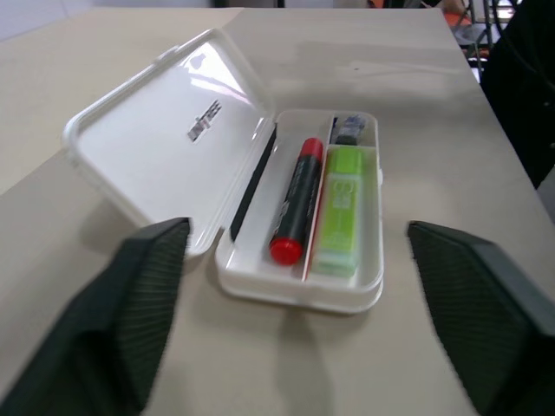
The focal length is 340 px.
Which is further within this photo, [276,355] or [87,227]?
[87,227]

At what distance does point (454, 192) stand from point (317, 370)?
0.494ft

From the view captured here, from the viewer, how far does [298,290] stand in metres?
0.15

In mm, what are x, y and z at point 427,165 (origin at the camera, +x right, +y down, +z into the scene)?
(109, -32, 245)

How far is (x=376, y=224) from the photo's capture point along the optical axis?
0.18 m

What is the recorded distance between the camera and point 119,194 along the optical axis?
0.14m

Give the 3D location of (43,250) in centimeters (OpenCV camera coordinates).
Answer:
(-13.4, 2.3, 19.4)

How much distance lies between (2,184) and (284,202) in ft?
0.70

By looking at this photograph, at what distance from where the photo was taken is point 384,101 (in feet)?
1.09

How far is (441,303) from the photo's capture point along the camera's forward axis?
0.08 meters

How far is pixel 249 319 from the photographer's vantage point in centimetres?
15.7

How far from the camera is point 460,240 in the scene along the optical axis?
0.253ft

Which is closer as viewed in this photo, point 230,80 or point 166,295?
point 166,295

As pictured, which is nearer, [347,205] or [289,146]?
[347,205]

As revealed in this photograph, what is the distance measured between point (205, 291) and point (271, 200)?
0.07m

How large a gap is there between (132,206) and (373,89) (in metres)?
0.30

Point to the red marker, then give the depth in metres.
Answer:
[295, 201], 0.192 metres

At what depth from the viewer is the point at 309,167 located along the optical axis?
0.22 metres
